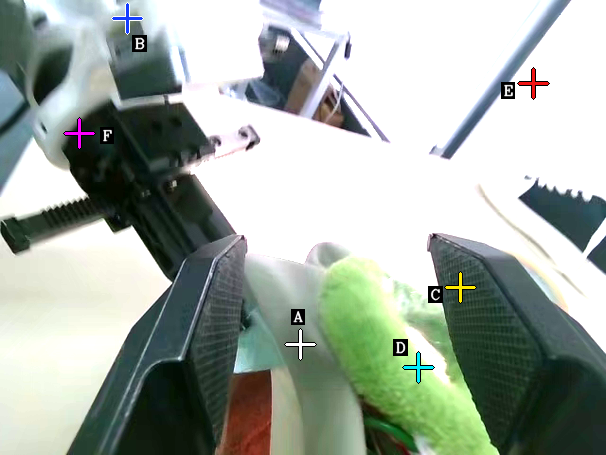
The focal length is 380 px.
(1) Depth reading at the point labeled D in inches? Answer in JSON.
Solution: {"value_in": 4.5}
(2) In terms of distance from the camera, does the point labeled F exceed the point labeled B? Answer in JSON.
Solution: {"value": true}
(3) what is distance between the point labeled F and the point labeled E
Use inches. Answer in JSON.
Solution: {"value_in": 44.8}
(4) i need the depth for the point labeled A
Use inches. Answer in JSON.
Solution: {"value_in": 4.8}
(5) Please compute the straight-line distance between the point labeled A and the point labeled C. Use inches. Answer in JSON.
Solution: {"value_in": 2.2}
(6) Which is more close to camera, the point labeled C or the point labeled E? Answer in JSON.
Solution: {"value": "point labeled C"}
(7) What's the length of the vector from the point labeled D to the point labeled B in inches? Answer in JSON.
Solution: {"value_in": 5.2}
